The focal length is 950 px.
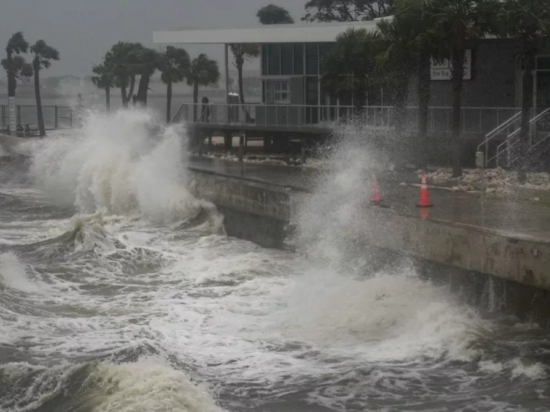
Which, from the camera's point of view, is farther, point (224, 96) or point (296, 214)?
point (224, 96)

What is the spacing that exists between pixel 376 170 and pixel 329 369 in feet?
42.6

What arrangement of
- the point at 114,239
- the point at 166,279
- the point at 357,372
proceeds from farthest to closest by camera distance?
the point at 114,239 → the point at 166,279 → the point at 357,372

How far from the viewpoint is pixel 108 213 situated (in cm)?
2770

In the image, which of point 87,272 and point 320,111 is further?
point 320,111

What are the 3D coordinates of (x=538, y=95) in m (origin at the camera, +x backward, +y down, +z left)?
(-25.31, -2.91, -6.97)

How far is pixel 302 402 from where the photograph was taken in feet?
34.2

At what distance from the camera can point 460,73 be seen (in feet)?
75.3

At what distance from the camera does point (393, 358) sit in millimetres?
12173

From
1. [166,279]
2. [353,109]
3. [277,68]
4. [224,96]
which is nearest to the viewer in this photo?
[166,279]

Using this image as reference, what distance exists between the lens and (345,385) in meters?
11.0

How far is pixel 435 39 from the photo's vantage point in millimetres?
22856

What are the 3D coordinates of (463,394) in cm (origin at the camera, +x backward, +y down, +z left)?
(-1071, 211, -211)

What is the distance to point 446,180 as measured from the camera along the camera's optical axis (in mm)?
22671

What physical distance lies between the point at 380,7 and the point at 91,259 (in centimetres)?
4373

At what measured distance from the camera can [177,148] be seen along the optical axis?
29.3m

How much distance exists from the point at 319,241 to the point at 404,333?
5.72 m

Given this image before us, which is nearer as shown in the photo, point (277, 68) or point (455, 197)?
point (455, 197)

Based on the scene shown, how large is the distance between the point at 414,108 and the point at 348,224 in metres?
10.2

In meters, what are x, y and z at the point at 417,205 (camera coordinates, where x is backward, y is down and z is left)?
(-18.16, -0.02, -2.70)

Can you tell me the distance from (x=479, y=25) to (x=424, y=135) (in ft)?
12.7

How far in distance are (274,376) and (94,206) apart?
1879 cm

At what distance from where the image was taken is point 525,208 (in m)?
17.5
